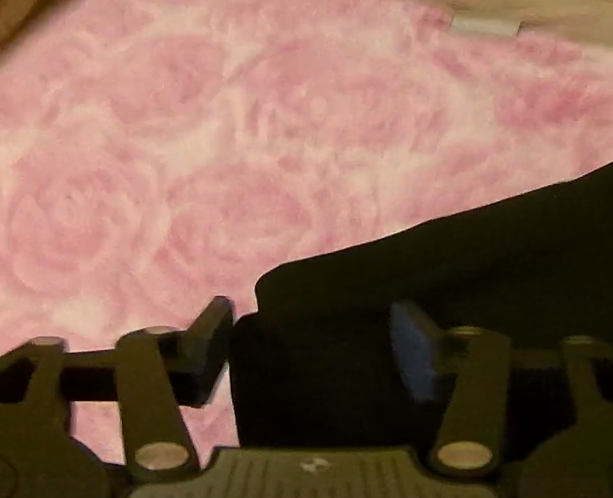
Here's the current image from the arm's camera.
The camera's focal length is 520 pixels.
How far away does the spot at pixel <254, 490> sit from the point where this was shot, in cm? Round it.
6 centimeters.
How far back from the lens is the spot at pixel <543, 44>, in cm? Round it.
26 centimeters.
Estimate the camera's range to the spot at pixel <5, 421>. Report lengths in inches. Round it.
3 inches.
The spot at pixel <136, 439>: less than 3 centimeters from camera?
Nope.
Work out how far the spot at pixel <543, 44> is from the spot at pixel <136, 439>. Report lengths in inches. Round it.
11 inches.
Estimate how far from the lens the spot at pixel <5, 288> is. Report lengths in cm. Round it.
23 centimeters.
